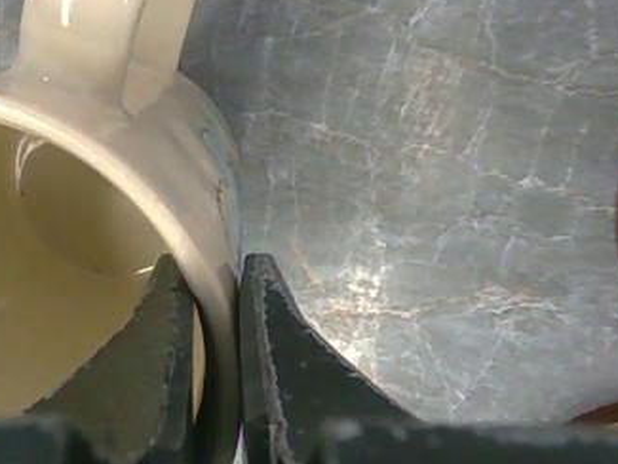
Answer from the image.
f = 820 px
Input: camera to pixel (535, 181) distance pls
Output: The depth is 0.268 m.
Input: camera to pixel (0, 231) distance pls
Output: The depth is 0.188 m.
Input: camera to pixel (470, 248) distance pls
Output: The depth is 0.275 m.
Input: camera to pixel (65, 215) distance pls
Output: The depth is 0.195 m.
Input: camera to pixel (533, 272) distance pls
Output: The depth is 0.278 m.
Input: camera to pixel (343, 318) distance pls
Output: The depth is 0.283 m.
